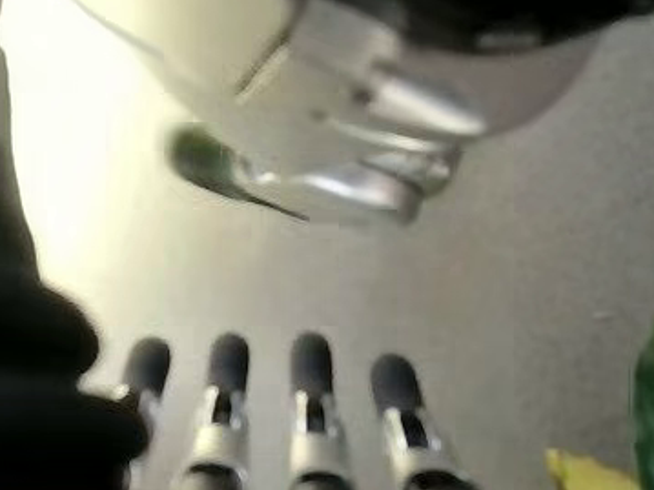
Please report the distance between the lens and the spot at (93, 51).
1) 123.9 centimetres
2) 62.6 centimetres
2) 62.6 centimetres
what depth is the spot at (345, 376) at
1) 65.6 centimetres
2) 129.0 centimetres
1) 65.6 centimetres
Does the spot at (40, 219) fall at a range of less than 27 centimetres from the camera?
1) Yes
2) No
2) No
Between the spot at (93, 51) and the spot at (345, 376), how far is it?
1) 80.8 centimetres
2) 46.4 centimetres
3) 244.9 centimetres
4) 140.7 centimetres
2) 46.4 centimetres
